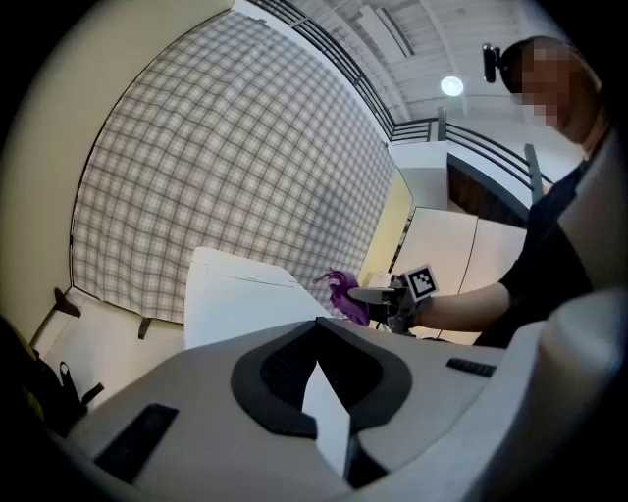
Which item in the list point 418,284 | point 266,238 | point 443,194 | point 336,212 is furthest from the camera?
point 443,194

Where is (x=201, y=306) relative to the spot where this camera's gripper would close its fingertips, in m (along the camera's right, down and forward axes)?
(-0.223, 0.055, 0.117)

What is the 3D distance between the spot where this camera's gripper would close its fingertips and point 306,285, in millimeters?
943

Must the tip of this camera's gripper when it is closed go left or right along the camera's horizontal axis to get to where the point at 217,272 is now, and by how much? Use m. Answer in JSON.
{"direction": "left", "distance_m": 0.289}

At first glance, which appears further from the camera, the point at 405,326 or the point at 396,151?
the point at 396,151

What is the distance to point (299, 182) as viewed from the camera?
77.9 centimetres

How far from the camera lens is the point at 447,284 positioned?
143.1 cm

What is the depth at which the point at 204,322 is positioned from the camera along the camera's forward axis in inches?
7.79

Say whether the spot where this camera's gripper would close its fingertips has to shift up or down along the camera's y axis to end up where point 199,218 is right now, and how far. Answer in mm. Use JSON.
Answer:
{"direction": "up", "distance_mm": 186}

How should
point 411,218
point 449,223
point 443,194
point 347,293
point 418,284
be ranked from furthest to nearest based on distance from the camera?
point 443,194
point 411,218
point 449,223
point 347,293
point 418,284

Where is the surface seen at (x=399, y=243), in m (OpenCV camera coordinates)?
(1.232, -0.082, 2.008)

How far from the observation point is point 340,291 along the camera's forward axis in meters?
0.330

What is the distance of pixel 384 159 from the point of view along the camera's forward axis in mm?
1234

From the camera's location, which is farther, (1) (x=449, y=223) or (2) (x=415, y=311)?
(1) (x=449, y=223)

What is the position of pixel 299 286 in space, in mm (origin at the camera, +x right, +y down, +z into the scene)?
(-66, 152, 581)

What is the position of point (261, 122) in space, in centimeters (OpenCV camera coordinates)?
(-26.5, -61.8, 56.0)

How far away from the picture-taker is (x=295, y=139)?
27.06 inches

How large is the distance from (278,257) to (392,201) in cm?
141.4

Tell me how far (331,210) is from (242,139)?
0.665 m

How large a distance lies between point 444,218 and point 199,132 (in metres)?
2.636

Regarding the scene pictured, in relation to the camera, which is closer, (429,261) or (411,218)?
(429,261)

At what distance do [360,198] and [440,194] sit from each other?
244.0 cm

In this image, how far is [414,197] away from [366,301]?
3.345 metres

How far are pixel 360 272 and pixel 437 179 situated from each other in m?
2.339

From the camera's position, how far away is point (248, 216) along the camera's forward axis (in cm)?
66.0

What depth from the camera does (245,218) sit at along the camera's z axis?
0.653 meters

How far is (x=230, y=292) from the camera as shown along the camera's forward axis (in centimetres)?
32.0
